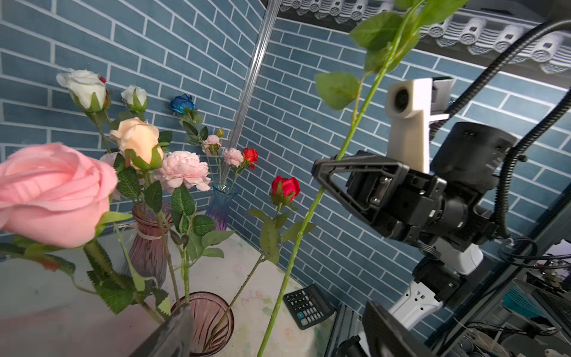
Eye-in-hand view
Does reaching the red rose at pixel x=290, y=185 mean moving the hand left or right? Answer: Right.
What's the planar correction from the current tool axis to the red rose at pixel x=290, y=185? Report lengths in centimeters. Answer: Right by 2.9 cm; down by 7.7 cm.
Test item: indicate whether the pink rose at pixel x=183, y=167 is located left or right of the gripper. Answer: Left.
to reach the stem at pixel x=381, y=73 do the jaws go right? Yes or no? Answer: Yes.
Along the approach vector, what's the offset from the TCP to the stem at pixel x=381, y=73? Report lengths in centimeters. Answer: ~14.6 cm.
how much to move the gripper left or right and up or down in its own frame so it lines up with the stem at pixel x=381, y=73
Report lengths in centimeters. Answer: Right by 9.7 cm; up by 9.9 cm.
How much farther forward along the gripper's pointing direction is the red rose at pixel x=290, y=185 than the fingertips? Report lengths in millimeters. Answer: ~307 mm.
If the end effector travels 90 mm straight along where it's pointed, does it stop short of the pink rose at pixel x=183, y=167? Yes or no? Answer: Yes.
